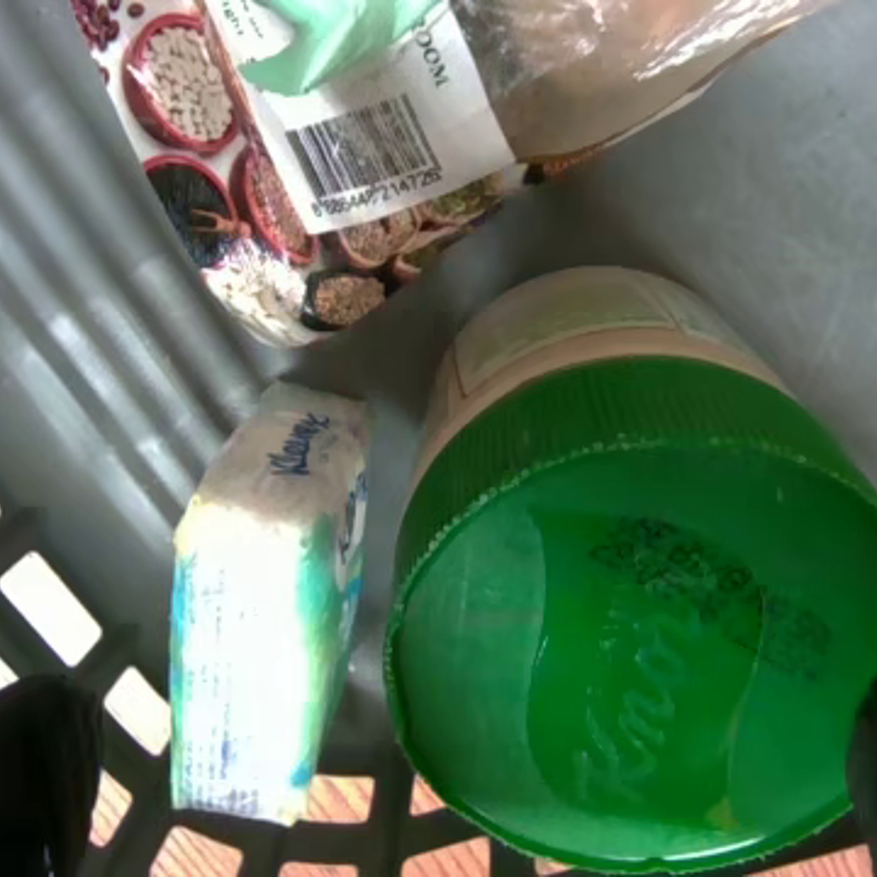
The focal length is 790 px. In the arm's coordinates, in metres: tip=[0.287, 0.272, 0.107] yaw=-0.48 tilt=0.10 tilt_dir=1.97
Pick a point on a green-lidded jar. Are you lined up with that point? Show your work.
Green-lidded jar: pixel (668, 595)
Spot straight below the gripper: (463, 690)
Error right in the image ≈ 0.025 m
Error up in the image ≈ 0.015 m
Image right, in the arm's axes = (cos(yaw), sin(yaw)) = (cos(-0.48), sin(-0.48)) = (0.887, -0.462)
Image up, in the arm's axes = (-sin(yaw), cos(yaw)) = (0.462, 0.887)
Move = error right * image right + error up * image up = 0.025 * (0.887, -0.462) + 0.015 * (0.462, 0.887) = (0.029, 0.002) m
Goal = tip + move = (0.287, 0.272) + (0.029, 0.002) = (0.316, 0.274) m
Length of the move = sqrt(0.029^2 + 0.002^2) = 0.029 m
Lined up (within 0.02 m)? 0.029 >= 0.02, so no
